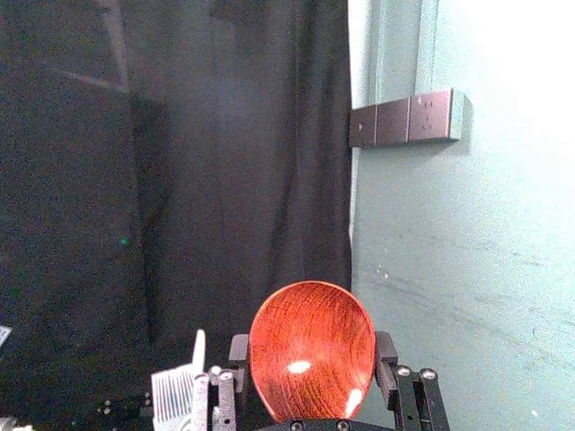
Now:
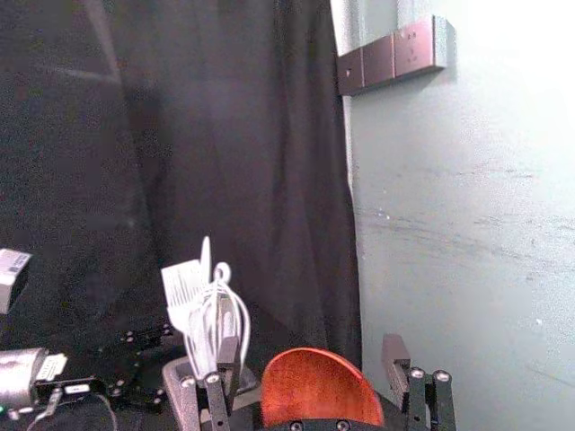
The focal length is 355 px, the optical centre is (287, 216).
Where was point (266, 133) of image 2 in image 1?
[272, 176]
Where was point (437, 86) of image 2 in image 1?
[449, 157]
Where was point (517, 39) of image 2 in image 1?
[535, 127]
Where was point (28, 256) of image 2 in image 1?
[10, 323]
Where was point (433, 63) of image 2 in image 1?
[448, 134]
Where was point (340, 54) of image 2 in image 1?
[354, 107]
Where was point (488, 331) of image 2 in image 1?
[478, 413]
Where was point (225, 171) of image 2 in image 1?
[227, 209]
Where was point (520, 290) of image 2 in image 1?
[516, 377]
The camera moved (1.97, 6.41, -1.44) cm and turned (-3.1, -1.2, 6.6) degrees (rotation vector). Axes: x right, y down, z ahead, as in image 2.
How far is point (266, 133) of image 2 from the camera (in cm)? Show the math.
Same point in image 1: (272, 176)
Lens distortion: small
Corrected for the turn = (272, 176) rotated by (3.1, 1.2, -6.6) degrees = (274, 158)
Shift in y = 158 - 133 = 25 px
Pixels from centre = 158 - 216 = -58 px
Depth = (focal length · move down - pixels from centre · move ahead) / shift = (355 · 6.41 - (-58) · (-1.44)) / 25 = (2275.55 - 83.52) / 25 = 2192.03 / 25 = 87.7 cm
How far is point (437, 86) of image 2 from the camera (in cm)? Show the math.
Same point in image 1: (449, 157)
Lens distortion: small
Corrected for the turn = (449, 157) rotated by (3.1, 1.2, -6.6) degrees = (451, 117)
Shift in y = 117 - 86 = 31 px
Pixels from centre = 117 - 216 = -99 px
Depth = (focal length · move down - pixels from centre · move ahead) / shift = (355 · 6.41 - (-99) · (-1.44)) / 31 = (2275.55 - 142.56) / 31 = 2132.99 / 31 = 68.8 cm
